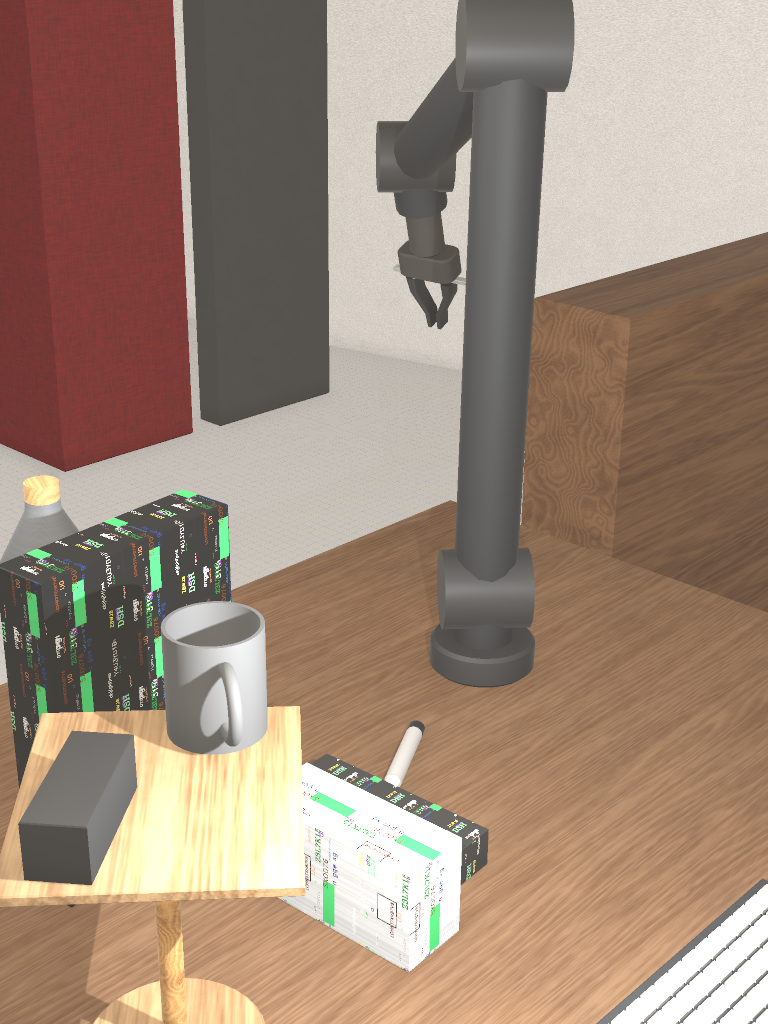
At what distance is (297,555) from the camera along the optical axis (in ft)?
10.985

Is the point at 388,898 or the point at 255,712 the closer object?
the point at 255,712

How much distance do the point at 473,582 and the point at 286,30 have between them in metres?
2.859

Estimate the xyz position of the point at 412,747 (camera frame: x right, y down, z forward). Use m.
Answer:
(0.028, 0.231, 1.391)

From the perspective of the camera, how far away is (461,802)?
132.9 centimetres

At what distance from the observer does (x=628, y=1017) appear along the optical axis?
3.437ft

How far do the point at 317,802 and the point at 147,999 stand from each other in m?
0.203

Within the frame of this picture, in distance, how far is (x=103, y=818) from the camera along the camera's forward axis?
87.7cm

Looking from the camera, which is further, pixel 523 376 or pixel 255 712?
pixel 523 376

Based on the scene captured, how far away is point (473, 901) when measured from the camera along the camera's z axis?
3.924ft

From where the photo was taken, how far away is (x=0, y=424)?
157.30 inches

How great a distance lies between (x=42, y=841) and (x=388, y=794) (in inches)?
18.74

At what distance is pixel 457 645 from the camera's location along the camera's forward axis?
1.542 metres

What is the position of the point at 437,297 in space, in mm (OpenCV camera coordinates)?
(176, -706, 4676)

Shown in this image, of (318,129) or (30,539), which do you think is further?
(318,129)

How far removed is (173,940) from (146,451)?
3075mm

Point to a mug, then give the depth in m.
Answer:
(215, 678), 0.971 m

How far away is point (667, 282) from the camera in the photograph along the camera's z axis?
95.14 inches
